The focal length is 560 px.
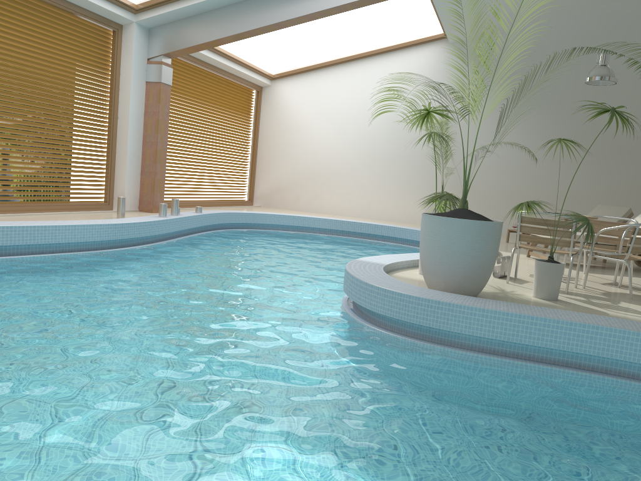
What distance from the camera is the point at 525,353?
385 centimetres

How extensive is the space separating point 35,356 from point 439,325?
2.57 metres

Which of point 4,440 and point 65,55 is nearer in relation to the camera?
point 4,440

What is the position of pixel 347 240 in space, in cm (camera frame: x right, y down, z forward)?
(52, -1, 1060)

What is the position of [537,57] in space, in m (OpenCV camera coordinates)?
(4.65, -3.93, 11.91)

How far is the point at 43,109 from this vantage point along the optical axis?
7.98 metres

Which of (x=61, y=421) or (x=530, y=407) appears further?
(x=530, y=407)

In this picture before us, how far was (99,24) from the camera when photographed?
851 centimetres

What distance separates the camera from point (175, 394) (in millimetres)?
2703

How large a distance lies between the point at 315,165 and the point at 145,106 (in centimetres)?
519

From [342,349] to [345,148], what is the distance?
1020 cm

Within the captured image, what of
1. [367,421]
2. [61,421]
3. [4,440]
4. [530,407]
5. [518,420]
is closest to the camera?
[4,440]

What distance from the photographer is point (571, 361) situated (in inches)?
149

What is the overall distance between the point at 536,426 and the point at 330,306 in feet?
7.89

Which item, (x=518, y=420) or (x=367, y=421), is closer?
(x=367, y=421)

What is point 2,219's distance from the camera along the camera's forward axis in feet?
22.1

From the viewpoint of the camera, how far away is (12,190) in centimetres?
1766

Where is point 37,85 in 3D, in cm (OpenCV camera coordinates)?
(-401, -220, 788)

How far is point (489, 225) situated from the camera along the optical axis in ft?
14.2

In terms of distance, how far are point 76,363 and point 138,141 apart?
23.0ft

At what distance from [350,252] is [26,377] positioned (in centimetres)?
643

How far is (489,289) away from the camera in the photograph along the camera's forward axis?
507cm

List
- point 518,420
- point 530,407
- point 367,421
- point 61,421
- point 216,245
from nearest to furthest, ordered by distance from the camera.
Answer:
point 61,421 → point 367,421 → point 518,420 → point 530,407 → point 216,245
